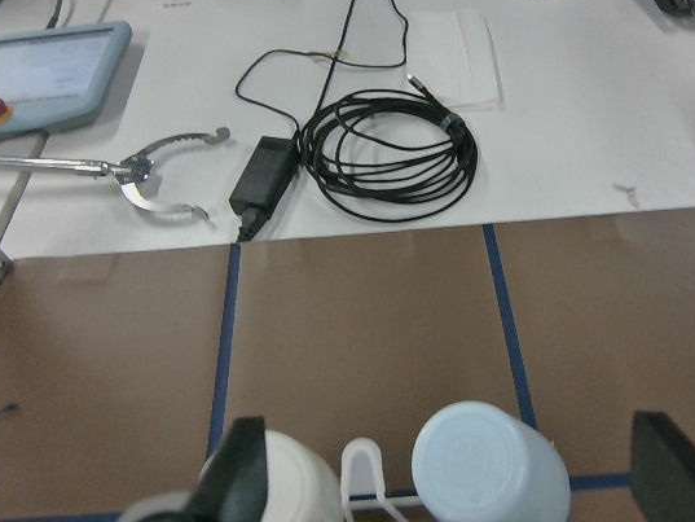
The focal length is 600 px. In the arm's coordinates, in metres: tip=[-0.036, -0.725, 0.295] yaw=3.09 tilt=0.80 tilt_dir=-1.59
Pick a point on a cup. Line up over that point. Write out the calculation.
Cup: pixel (483, 466)
Spot straight below the gripper: below the picture
Error right in the picture ≈ 0.019 m
Error up in the picture ≈ 0.031 m
Picture right, in the arm's axes = (cos(yaw), sin(yaw)) = (cos(3.09), sin(3.09)) = (-0.999, 0.052)
Picture up, in the arm's axes = (-sin(yaw), cos(yaw)) = (-0.052, -0.999)
Move = error right × picture right + error up × picture up = 0.019 × (-0.999, 0.052) + 0.031 × (-0.052, -0.999) = (-0.021, -0.030) m
Goal = tip + move = (-0.036, -0.725) + (-0.021, -0.030) = (-0.057, -0.755) m
Distance to move = √((-0.021)² + (-0.030)²) = 0.037 m
Already lined up (within 0.02 m)? 0.037 ≥ 0.02, so no
